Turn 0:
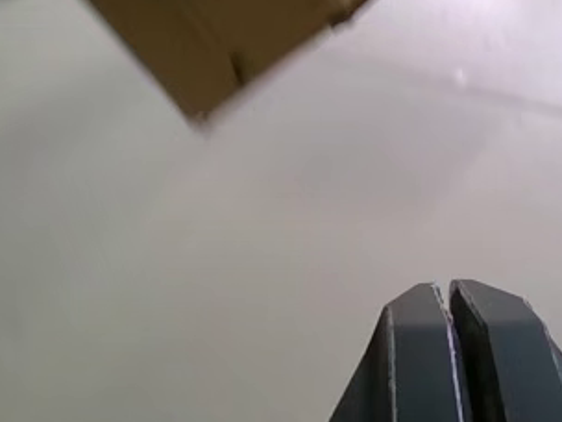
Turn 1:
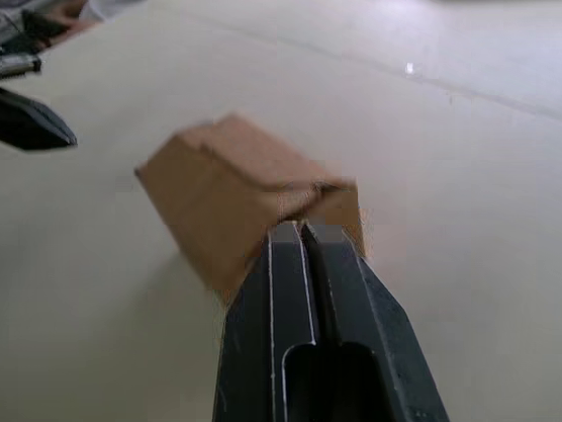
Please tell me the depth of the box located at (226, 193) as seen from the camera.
174 millimeters
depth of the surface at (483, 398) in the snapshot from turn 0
66 millimeters
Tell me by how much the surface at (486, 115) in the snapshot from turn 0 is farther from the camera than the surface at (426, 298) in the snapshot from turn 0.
245 millimeters
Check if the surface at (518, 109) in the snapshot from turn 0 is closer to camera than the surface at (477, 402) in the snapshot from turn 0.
No
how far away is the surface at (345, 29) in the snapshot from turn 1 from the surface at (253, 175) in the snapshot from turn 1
326 millimeters
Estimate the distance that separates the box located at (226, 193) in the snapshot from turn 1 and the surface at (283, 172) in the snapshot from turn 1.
27 millimeters
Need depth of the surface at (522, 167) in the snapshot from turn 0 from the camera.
291 millimeters
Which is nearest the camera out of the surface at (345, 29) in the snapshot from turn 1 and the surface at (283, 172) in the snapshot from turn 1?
The surface at (283, 172) in the snapshot from turn 1
